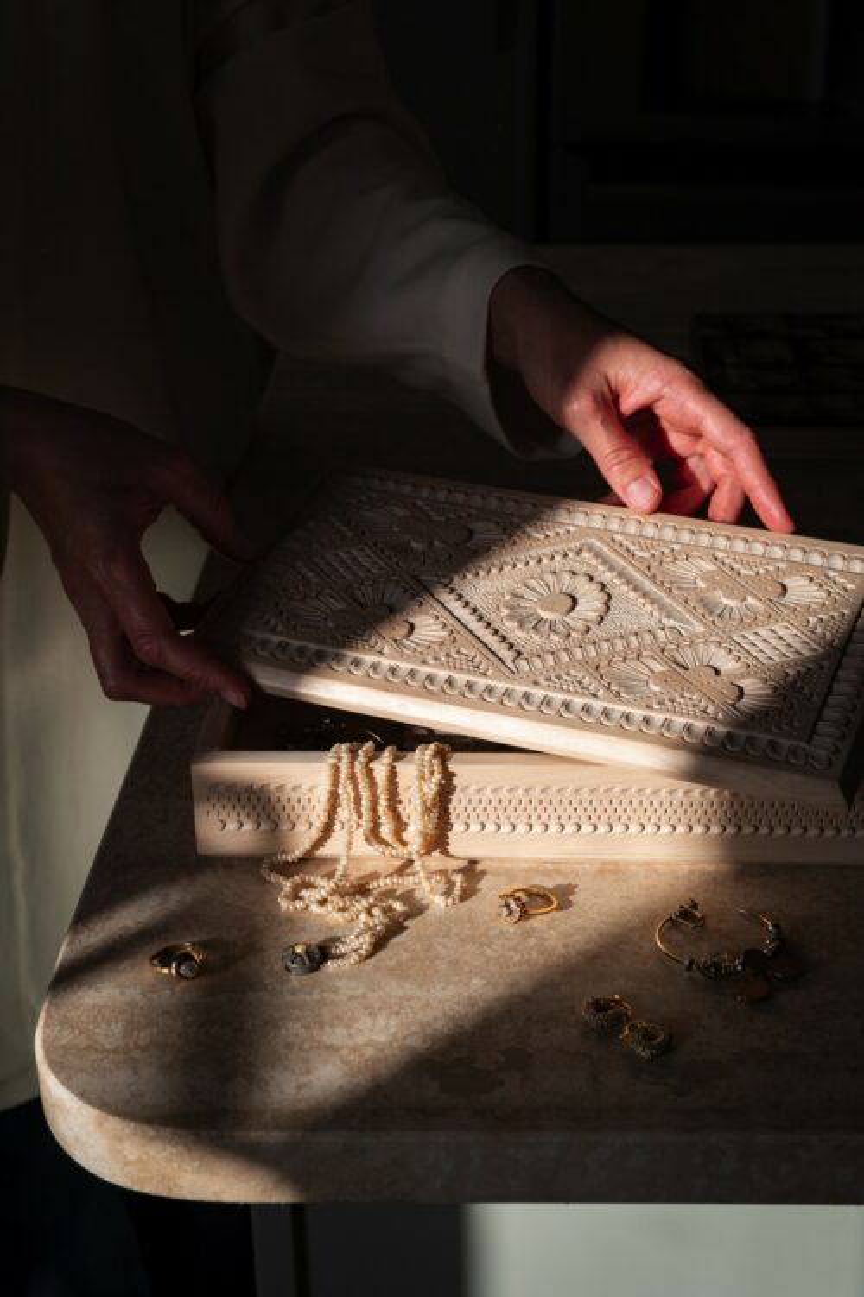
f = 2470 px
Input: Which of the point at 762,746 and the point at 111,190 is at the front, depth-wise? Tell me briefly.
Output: The point at 762,746 is the nearer one.
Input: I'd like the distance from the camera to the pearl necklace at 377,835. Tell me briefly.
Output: Its depth is about 1.25 meters.
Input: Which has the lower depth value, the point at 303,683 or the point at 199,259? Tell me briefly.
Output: the point at 303,683
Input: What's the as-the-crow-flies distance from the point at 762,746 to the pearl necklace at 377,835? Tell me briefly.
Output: Roughly 0.20 meters in a straight line.
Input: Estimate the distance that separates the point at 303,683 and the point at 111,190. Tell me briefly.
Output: They're about 0.45 meters apart.
